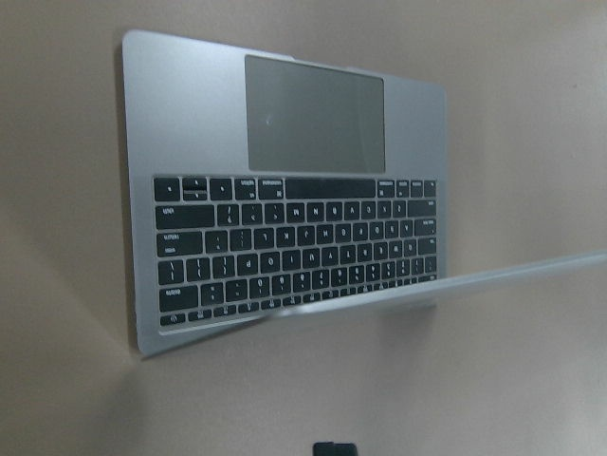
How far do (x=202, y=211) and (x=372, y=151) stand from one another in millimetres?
165

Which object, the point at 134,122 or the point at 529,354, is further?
the point at 529,354

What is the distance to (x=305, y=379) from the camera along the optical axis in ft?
1.234

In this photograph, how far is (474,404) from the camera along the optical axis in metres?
0.502

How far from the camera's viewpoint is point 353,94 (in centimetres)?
38.0

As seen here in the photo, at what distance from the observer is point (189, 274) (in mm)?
309

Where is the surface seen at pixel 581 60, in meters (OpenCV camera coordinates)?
(0.379, -0.232, 0.599)

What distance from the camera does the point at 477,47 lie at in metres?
0.480

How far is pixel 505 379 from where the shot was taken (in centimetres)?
53.2

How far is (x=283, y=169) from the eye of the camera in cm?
34.5

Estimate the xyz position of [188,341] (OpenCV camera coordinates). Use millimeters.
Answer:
(-82, 78, 311)

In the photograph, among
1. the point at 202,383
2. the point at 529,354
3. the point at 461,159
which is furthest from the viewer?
the point at 529,354

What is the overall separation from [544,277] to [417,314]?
0.228 m

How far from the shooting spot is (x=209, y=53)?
311 millimetres

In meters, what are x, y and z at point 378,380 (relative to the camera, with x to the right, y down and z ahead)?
(0.071, 0.143, 0.421)

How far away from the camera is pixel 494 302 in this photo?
1.688 ft

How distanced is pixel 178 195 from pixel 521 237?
423mm

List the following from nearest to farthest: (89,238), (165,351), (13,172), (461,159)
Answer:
(13,172), (89,238), (165,351), (461,159)

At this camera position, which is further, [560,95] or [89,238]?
[560,95]

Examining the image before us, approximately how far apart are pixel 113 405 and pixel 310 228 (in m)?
0.190

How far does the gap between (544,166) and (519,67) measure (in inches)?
5.04

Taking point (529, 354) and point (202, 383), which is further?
point (529, 354)

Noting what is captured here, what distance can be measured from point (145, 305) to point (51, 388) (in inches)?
2.90
